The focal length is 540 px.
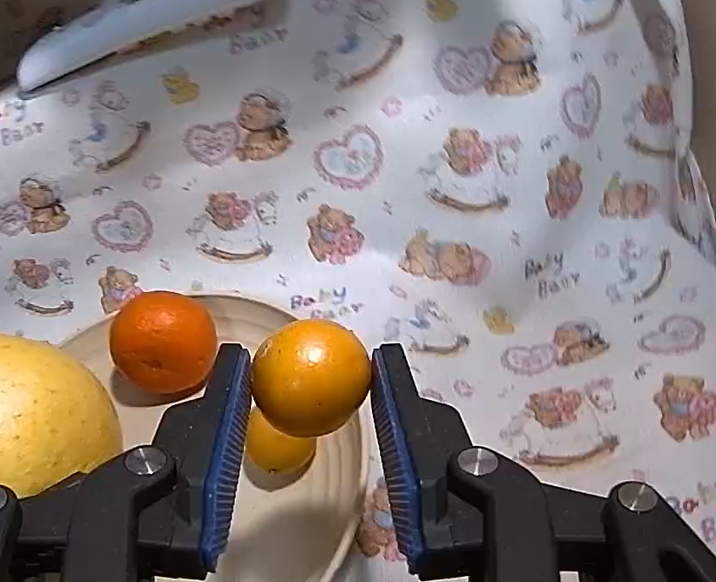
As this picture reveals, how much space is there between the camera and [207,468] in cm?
8.0

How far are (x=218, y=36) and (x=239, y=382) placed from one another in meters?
0.178

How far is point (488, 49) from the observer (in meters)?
0.235

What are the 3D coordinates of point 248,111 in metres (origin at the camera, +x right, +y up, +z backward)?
(-0.053, 0.087, -0.245)

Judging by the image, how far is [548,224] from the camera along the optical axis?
0.266m

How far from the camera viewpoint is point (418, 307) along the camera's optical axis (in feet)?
0.886

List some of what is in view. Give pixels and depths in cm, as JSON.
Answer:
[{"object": "small orange citrus", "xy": [310, 376], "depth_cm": 11.3}]

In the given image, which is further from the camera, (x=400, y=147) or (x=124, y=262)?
(x=124, y=262)

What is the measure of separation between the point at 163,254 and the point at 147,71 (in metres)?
0.109

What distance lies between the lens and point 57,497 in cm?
7.3

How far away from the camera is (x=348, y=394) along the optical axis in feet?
0.382

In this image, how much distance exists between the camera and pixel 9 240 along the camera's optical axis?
0.865ft

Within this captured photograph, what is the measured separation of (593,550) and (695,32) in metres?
0.258

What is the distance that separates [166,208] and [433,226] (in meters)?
0.143

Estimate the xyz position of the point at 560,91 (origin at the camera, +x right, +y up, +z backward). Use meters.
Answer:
(0.104, 0.096, -0.241)

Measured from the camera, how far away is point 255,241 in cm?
29.2

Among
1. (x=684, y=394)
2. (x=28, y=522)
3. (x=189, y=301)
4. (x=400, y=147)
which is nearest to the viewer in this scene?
(x=28, y=522)
